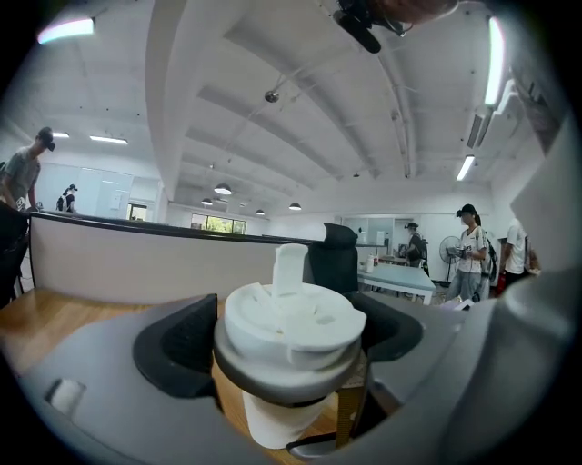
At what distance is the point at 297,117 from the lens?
273.0 cm

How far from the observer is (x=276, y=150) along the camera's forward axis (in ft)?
13.66

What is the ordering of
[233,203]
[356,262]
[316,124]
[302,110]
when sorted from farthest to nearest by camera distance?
[233,203]
[316,124]
[302,110]
[356,262]

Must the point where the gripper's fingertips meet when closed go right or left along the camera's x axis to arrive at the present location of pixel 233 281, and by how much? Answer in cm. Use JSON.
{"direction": "left", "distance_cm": 24.0}

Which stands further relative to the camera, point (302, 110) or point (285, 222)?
point (285, 222)

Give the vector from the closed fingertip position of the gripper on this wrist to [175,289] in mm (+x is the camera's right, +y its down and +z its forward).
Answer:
(-408, 157, 276)

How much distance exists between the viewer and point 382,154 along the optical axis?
3.44 meters

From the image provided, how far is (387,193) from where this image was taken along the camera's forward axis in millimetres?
4469

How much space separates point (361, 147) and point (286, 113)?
232.3 centimetres

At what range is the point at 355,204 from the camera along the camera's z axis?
208.48 inches

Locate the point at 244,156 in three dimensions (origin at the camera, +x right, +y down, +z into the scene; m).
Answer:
(-1.512, -2.534, 4.244)

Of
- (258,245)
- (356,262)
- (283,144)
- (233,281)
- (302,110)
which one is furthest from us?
(283,144)

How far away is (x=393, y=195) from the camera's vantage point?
14.160 feet

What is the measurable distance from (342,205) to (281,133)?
378.4 cm

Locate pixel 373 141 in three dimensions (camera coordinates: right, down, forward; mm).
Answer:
(2304, -2434, 2988)

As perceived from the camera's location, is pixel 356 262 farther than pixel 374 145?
No

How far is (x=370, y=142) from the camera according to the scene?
3.06m

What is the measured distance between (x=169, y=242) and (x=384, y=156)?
17.114 ft

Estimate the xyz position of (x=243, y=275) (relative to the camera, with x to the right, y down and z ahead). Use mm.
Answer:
(-197, 198, 567)

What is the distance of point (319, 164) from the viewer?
15.016 ft

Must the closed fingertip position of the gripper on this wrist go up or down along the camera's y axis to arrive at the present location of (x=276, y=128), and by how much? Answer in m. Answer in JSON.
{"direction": "up", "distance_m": 2.778}

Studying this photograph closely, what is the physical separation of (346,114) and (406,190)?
11.670ft

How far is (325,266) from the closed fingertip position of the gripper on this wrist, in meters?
0.79

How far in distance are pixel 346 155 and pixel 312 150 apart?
117.9cm

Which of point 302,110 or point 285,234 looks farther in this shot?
point 285,234

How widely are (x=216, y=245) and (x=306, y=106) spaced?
3.40m

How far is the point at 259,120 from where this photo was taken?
281.3 cm
